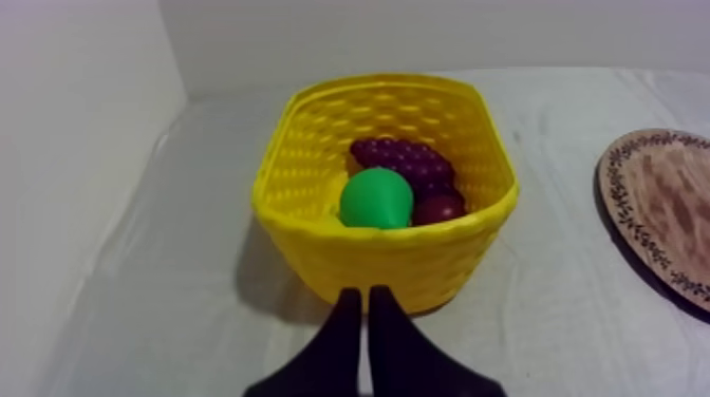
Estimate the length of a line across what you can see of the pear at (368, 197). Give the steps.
Actual size ≈ 6.1 cm
Opposite edges: (341, 196), (413, 199)
Apparent size = √((413 - 341)² + (199 - 196)²) = 72 px
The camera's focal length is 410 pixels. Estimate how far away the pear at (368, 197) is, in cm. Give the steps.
Depth = focal length · actual size / apparent size = 410 · 6.1 / 72 = 34.7 cm
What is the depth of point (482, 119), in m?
0.34
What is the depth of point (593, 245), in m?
0.33
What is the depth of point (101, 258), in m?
0.41
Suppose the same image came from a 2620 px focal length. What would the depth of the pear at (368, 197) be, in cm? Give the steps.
Depth = focal length · actual size / apparent size = 2620 · 6.1 / 72 = 222.0 cm
